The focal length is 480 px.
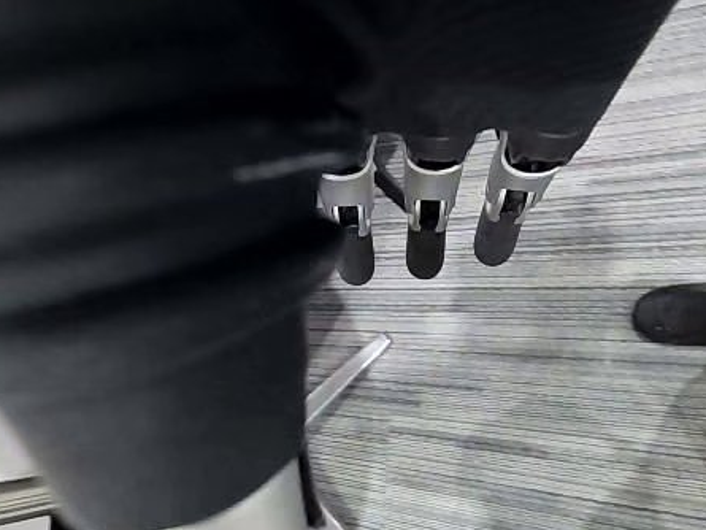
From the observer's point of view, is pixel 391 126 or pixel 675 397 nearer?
pixel 391 126

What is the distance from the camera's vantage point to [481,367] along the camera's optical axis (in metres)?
0.579

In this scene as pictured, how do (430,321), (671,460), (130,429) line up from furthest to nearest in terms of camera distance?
(430,321) > (671,460) > (130,429)

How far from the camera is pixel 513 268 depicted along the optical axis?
577mm

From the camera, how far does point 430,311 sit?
62.6cm

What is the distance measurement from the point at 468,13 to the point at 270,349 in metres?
0.046

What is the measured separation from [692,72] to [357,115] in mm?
614

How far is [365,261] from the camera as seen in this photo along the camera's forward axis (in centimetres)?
16.5

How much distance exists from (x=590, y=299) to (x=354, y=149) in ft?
1.770

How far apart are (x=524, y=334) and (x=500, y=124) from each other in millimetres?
533

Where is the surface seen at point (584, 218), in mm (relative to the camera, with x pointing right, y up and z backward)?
(271, 55, -541)

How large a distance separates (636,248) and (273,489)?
54.8 centimetres

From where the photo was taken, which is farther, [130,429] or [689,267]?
[689,267]

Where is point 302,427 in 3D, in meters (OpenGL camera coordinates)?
(-0.008, -0.026, -0.075)

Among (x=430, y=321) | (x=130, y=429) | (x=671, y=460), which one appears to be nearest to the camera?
(x=130, y=429)

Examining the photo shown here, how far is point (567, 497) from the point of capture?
1.654ft

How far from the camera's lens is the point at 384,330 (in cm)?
65.8

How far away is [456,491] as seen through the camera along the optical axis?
0.572m

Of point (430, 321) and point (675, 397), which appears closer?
point (675, 397)

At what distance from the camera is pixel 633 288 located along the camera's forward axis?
1.650 ft

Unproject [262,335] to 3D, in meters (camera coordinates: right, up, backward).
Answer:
(-0.012, -0.009, -0.063)

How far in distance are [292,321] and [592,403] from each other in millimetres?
540

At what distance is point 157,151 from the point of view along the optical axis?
1.87 inches
